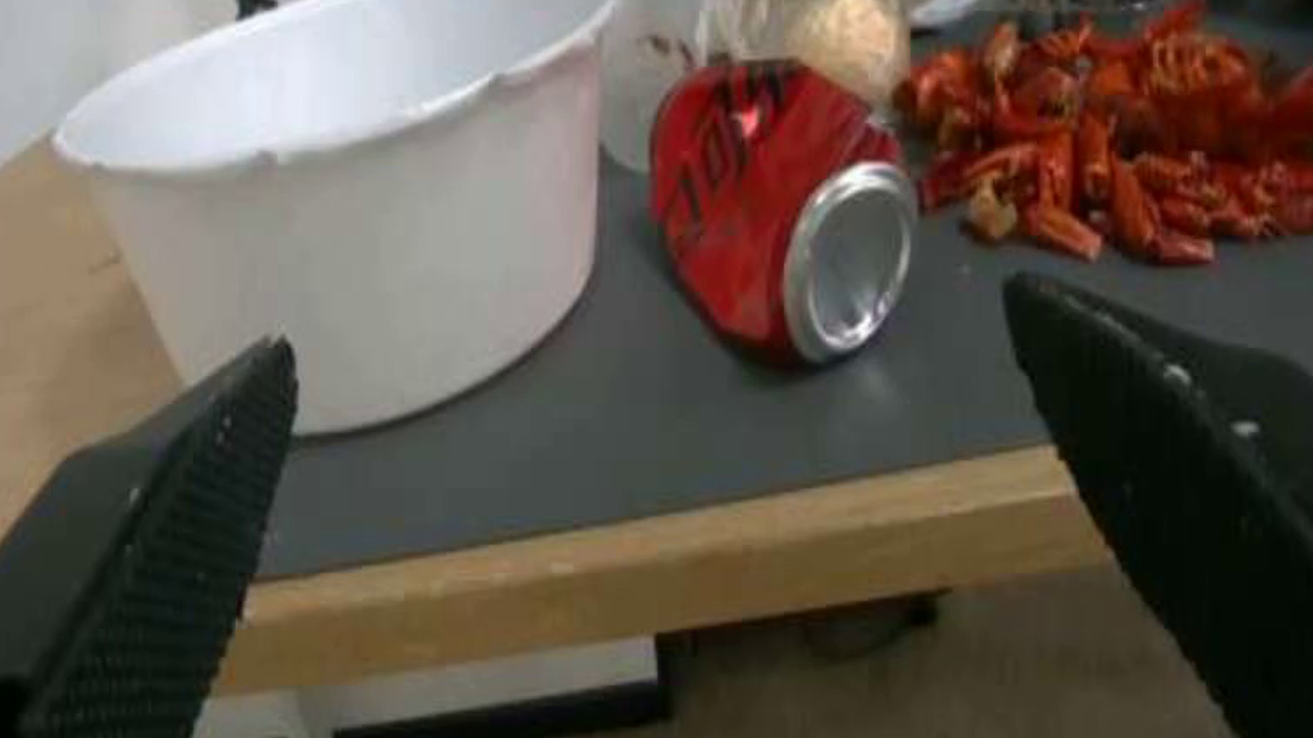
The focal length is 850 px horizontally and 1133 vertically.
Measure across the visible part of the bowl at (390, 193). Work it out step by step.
Physical size ~ 18.3 cm
Edge pixels: (138, 283), (597, 121)
Apparent size = sqrt((597 - 138)**2 + (283 - 121)**2) = 487 px
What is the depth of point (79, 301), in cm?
48.4
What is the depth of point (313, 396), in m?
0.322
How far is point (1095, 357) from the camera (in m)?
0.099
